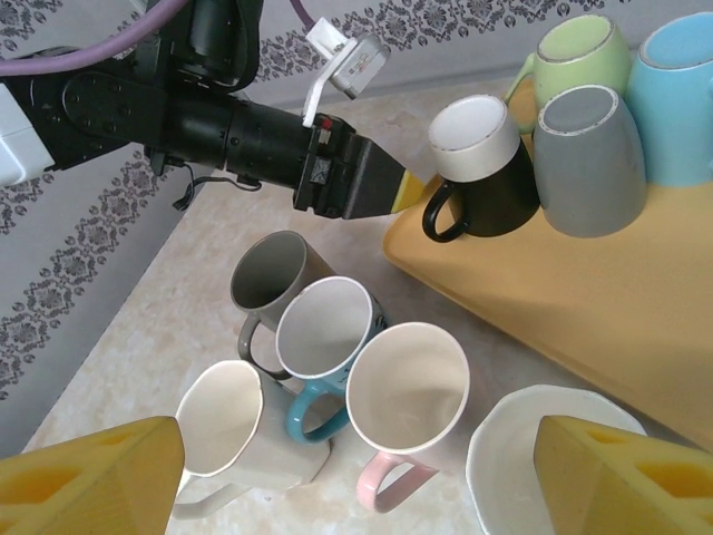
point column 706, row 261 observed depth: 31.0 centimeters.
camera-nearest of point column 282, row 234 and point column 438, row 392: Point column 438, row 392.
closer one (point column 451, row 294, point column 449, row 470): Point column 449, row 470.
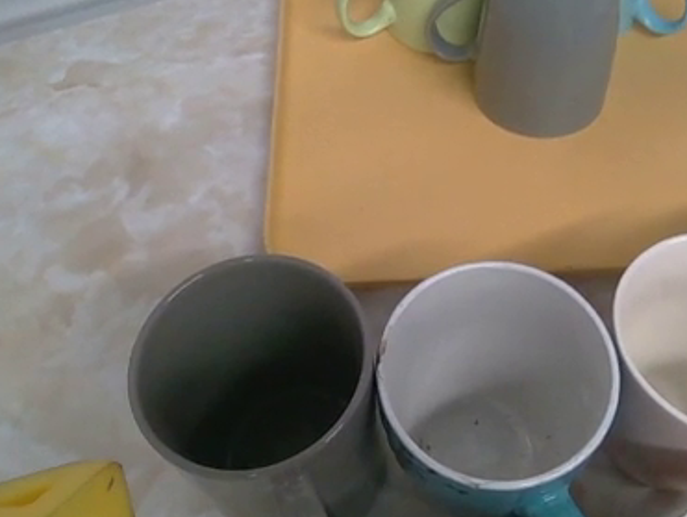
point column 450, row 262 observed depth: 38.4 centimeters.
camera-nearest of point column 482, row 349 and point column 400, row 221: Point column 482, row 349.
closer one (point column 539, row 143, point column 276, row 265): Point column 276, row 265.
